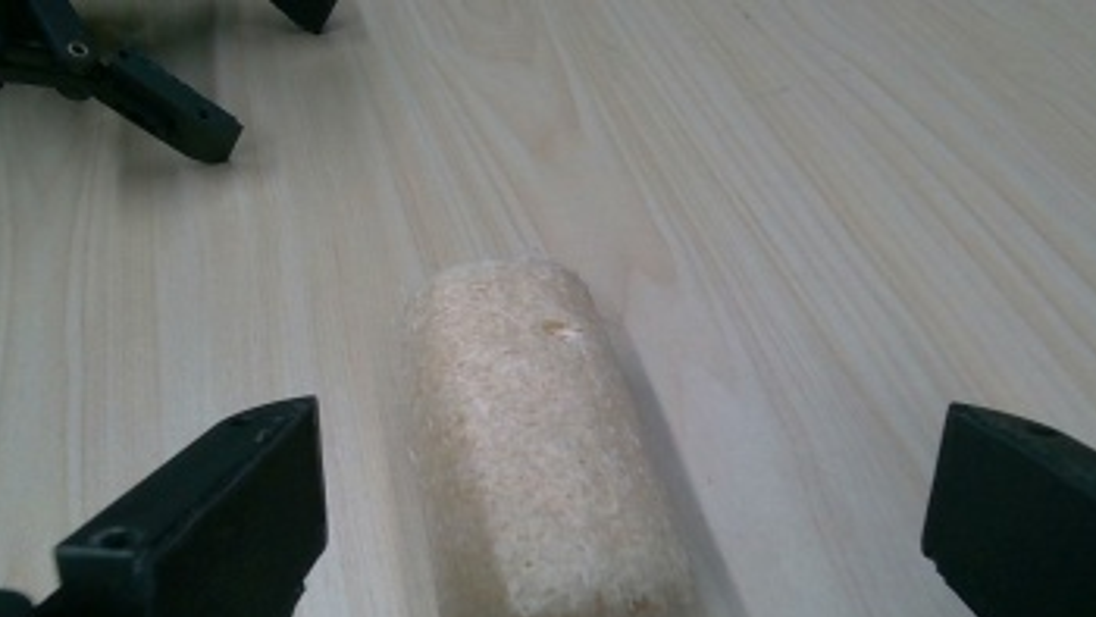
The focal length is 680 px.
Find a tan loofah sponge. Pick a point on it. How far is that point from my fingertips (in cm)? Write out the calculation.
Where the fingertips would meet: pixel (610, 415), depth: about 11.2 cm
Tan loofah sponge: pixel (558, 559), depth: about 11.5 cm
Ahead = object depth - fingertip depth = 11.5 - 11.2 = 0.3 cm
Right of the fingertips: about -0.8 cm
Down from the fingertips: about 2.5 cm
Straight-line distance = sqrt(ahead^2 + right^2 + down^2) = sqrt(0.3^2 + (-0.8)^2 + 2.5^2) = 2.6 cm
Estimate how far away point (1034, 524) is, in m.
0.075
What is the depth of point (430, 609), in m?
0.160
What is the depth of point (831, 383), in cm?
18.4
